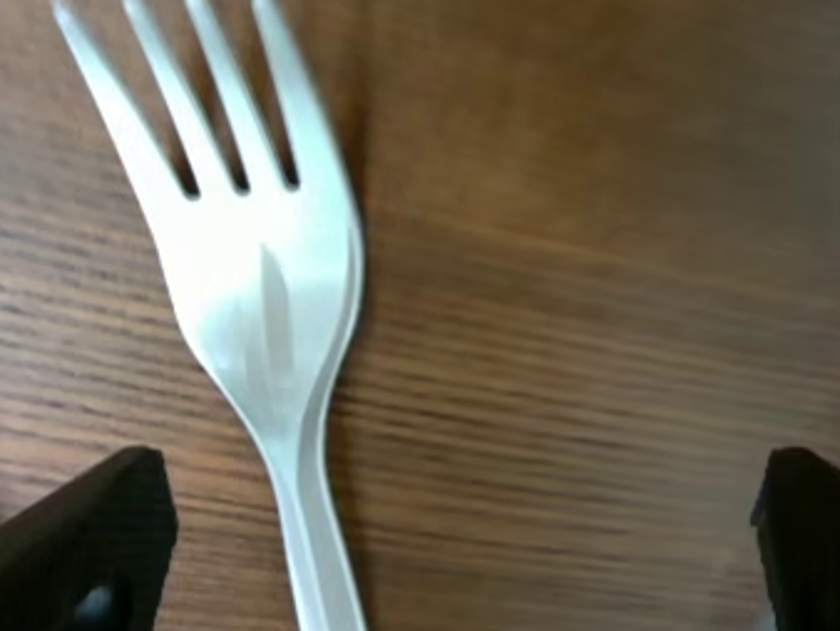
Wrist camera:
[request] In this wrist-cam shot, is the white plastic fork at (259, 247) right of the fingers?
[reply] no
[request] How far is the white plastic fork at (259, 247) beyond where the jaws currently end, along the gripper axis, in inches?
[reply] 0.9 in
